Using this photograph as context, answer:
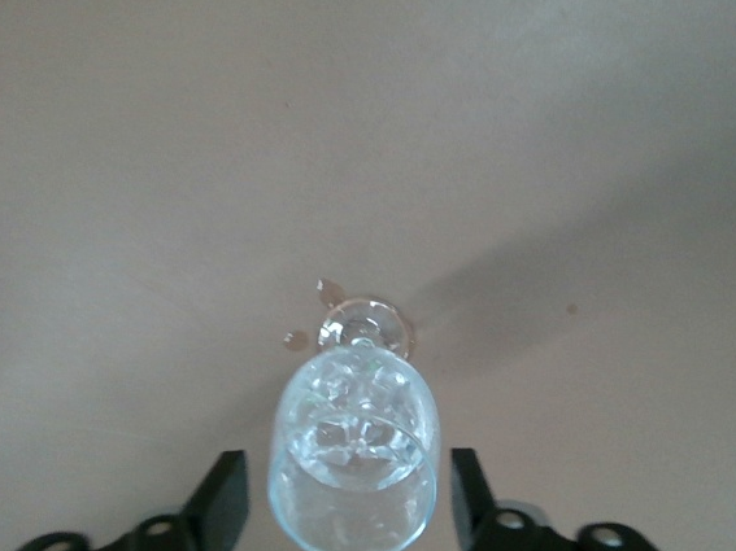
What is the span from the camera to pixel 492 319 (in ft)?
1.238

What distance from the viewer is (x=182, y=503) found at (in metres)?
0.410

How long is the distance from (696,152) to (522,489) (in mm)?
289

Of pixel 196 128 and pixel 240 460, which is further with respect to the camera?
pixel 196 128

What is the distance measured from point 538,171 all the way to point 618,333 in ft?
0.456

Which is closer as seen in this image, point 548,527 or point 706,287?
point 706,287

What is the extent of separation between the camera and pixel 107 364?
392 mm

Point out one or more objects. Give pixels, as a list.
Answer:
- glass [353, 486]

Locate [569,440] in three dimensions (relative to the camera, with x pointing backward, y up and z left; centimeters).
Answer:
(-39.1, -13.1, -16.1)

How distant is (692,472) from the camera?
1.290ft

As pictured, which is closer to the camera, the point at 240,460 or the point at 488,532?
the point at 488,532

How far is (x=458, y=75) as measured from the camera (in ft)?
1.149

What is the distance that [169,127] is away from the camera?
362 mm

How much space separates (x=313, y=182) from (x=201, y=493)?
26.8 cm

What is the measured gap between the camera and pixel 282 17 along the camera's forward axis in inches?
13.70

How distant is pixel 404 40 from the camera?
13.70 inches

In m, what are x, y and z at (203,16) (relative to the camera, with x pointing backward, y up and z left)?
(-0.349, 0.178, 0.113)

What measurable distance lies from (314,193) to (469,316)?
0.481 feet
